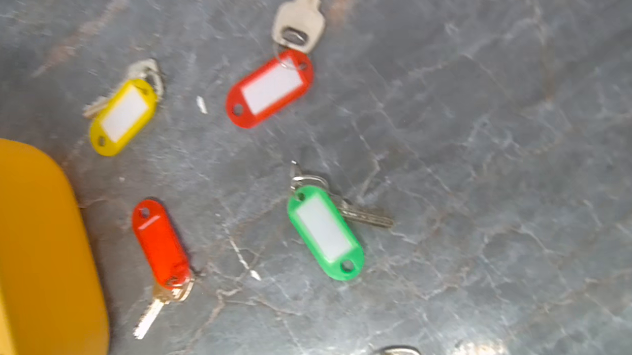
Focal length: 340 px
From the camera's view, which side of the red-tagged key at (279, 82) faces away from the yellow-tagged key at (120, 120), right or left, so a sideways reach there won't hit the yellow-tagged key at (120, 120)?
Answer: Right.
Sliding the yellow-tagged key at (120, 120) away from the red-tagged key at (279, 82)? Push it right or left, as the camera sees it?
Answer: Left.
